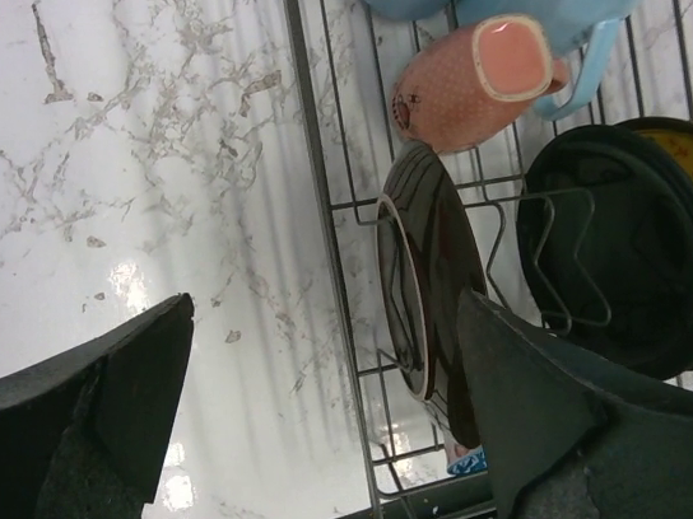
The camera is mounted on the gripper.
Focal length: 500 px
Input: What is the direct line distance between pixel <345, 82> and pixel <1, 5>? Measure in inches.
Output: 8 inches.
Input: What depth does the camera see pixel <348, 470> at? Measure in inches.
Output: 14 inches.
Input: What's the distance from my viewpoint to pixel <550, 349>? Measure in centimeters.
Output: 10 centimeters.
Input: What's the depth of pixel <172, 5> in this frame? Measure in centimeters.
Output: 31 centimeters.
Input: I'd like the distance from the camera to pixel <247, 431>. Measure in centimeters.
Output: 33 centimeters.
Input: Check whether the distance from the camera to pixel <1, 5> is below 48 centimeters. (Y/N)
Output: Y.
